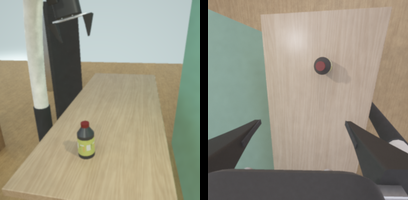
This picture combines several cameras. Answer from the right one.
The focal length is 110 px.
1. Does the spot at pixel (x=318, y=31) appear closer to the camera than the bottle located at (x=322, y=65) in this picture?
no
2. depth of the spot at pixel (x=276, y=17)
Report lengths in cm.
~47.6 cm
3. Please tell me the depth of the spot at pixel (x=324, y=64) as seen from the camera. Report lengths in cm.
~35.7 cm
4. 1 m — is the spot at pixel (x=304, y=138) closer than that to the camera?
yes
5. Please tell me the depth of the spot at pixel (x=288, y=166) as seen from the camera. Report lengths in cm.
~71.8 cm
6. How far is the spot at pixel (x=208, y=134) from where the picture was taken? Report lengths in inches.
~21.6 in
